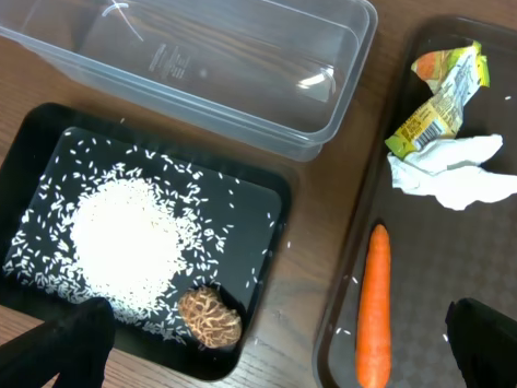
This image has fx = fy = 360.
Q1. For the orange carrot to be kept by the crop, which half of the frame should be trimmed off, right or left?
(1) right (2) left
A1. 2

Q2. Which side edge of the image, right or left, would the orange carrot reach first if pushed sideways along the shortest route out?
(1) right (2) left
A2. 1

Q3. If you index the photo as a matrix with rows counted from the top, does the orange carrot sit in a later row than the white tissue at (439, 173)?
(1) yes (2) no
A3. 1

Q4. To keep a napkin apart from the white tissue, which side of the photo, left or right, should it be placed on?
(1) right (2) left
A4. 2

Q5. Sweeping upward from the bottom border of the picture, would the white tissue be reached before the orange carrot?
(1) yes (2) no
A5. 2

Q6. Suppose the image is mirrored so that its top and bottom trade places. Is the white tissue then on the left or right side?
(1) right (2) left
A6. 1

